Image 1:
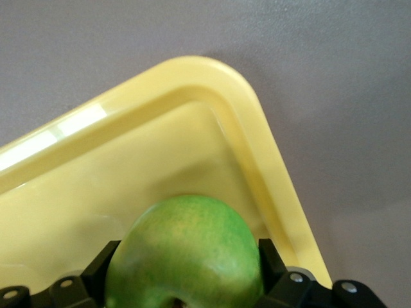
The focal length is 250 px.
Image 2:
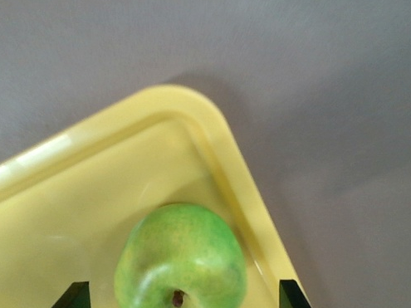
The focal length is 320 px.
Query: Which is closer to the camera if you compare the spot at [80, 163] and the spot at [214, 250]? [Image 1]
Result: the spot at [214, 250]
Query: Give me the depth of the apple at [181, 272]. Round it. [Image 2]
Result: 7 inches
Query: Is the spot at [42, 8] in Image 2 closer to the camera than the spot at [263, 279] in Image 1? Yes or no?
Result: no
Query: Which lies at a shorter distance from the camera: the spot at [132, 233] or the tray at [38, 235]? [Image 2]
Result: the spot at [132, 233]
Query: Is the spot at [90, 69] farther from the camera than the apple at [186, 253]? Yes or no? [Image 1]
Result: yes
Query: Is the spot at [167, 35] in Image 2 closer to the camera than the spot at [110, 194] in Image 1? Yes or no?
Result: no
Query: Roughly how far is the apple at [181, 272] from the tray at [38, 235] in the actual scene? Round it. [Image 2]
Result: 5 inches
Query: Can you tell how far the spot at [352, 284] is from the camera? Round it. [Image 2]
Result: 10 inches
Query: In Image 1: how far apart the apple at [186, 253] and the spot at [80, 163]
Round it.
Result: 4 inches
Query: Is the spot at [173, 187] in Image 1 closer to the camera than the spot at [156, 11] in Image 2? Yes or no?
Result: yes
